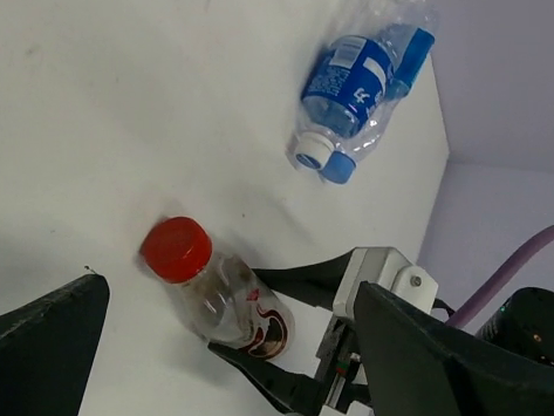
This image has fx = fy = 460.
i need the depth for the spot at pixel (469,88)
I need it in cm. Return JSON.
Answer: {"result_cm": 79.2}
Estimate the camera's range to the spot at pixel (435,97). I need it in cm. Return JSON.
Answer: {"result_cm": 81.6}
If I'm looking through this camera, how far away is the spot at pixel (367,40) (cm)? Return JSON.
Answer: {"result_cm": 41.3}
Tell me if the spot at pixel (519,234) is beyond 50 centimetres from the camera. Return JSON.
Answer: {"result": true}
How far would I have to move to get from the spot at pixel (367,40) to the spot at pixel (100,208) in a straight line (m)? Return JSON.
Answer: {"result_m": 0.279}
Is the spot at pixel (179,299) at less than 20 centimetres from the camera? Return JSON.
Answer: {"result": false}
